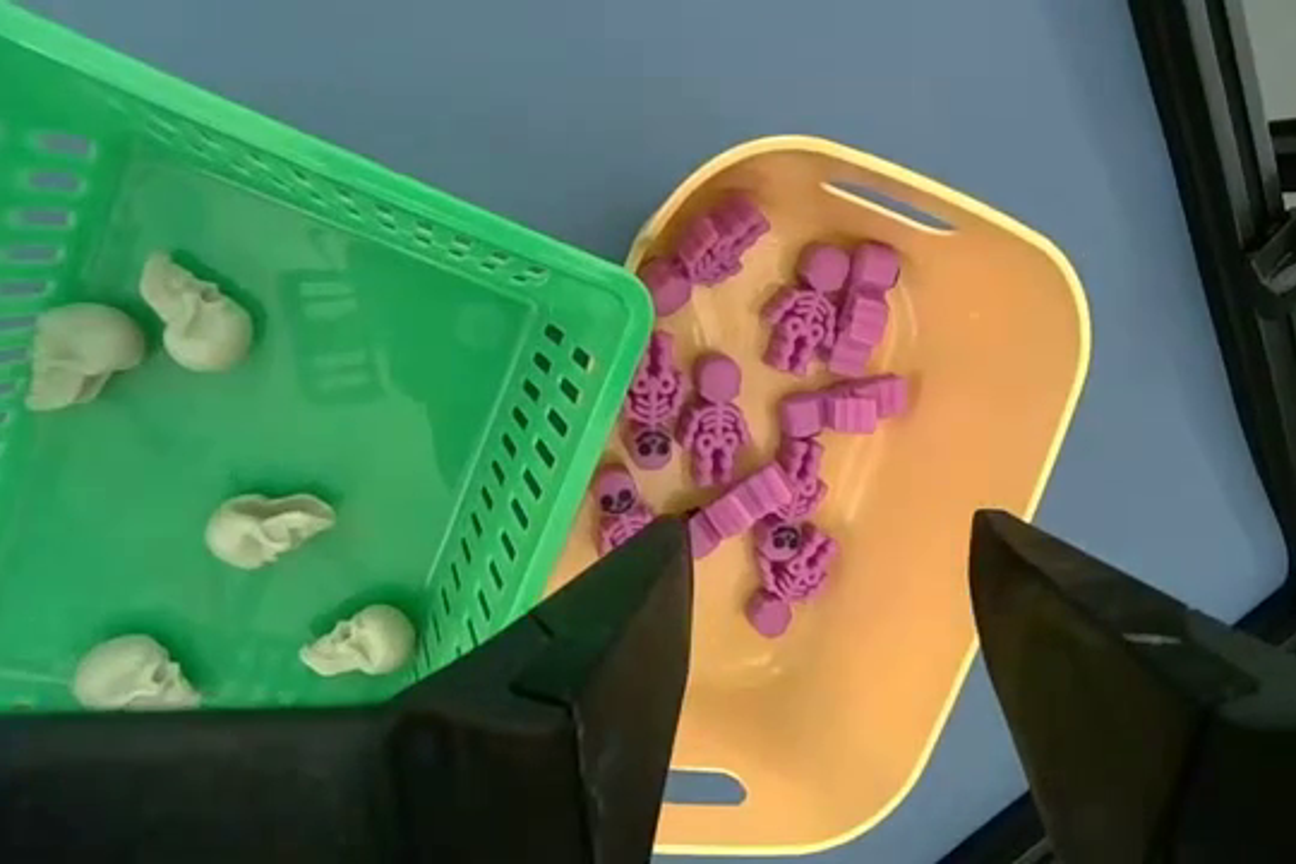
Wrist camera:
Query: If you kept only the pixel columns with index below width / 2, would the part of the green tray located at (418, 397) still be visible?
Result: Yes.
Query: Suppose another picture is butted against this photo's left edge. Is the cream skull located at (366, 646) nearer that shared border than the opposite edge?
Result: Yes.
Query: For someone facing the lens head-on, which arm, right or left, could reach the green tray located at (418, 397) without crossing their body?
Result: Right.
Query: If a printed copy of the photo were rotated by 180 degrees once, where would the cream skull located at (366, 646) be, left or right?
Result: Right.
